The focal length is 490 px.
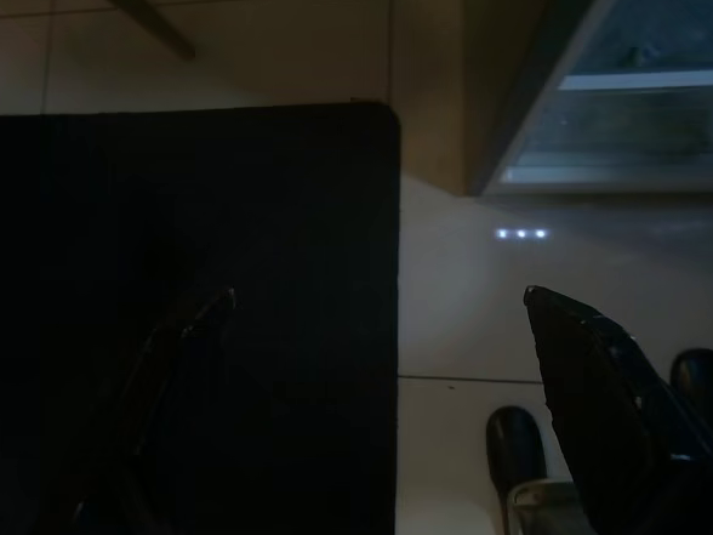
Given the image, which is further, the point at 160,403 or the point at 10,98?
the point at 10,98

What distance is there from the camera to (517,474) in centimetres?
61.1

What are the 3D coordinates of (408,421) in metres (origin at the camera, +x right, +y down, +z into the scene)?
(0.070, 0.209, 0.658)

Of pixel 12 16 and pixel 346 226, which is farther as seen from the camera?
pixel 12 16

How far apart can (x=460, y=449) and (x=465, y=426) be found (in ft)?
0.102

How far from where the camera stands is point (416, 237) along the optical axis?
68.2cm

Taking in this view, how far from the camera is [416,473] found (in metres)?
0.650

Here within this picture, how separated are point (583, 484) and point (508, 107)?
0.344 metres

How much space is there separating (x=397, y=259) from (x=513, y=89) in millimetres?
355

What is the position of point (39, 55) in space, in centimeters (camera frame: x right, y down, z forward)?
(-54.7, -36.6, 81.1)

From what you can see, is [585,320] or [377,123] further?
[377,123]

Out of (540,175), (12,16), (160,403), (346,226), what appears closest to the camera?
(160,403)

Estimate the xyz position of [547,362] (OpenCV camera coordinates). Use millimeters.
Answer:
(40, 20, 101)

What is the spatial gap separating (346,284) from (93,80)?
55.6cm

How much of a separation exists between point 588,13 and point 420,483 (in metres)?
0.583

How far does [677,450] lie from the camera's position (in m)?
0.065

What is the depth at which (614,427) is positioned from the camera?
0.075m

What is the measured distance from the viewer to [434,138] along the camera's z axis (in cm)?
69.0

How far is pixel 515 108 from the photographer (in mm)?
373

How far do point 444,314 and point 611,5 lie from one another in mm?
471

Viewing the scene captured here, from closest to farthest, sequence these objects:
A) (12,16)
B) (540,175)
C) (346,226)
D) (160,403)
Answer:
(160,403) → (540,175) → (346,226) → (12,16)

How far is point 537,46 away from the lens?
0.294 meters

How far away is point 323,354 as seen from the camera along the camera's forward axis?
681 mm
